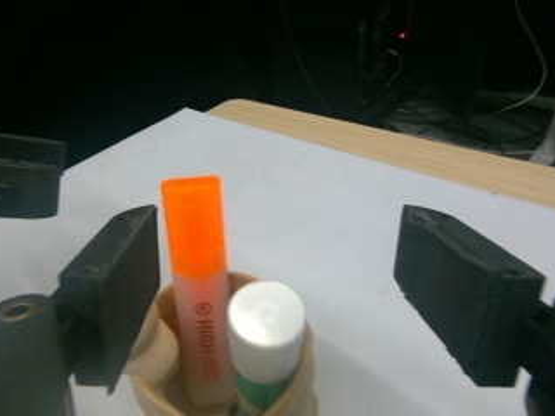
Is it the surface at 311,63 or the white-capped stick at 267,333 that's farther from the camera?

The surface at 311,63.

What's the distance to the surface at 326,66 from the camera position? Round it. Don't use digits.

One hundred forty-seven centimetres.

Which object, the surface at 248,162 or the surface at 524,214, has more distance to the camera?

The surface at 248,162.

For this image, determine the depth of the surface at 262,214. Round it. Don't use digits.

Thirty-three centimetres.

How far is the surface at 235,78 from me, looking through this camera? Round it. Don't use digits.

One hundred forty-four centimetres.

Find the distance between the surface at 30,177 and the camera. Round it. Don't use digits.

Fifteen centimetres.

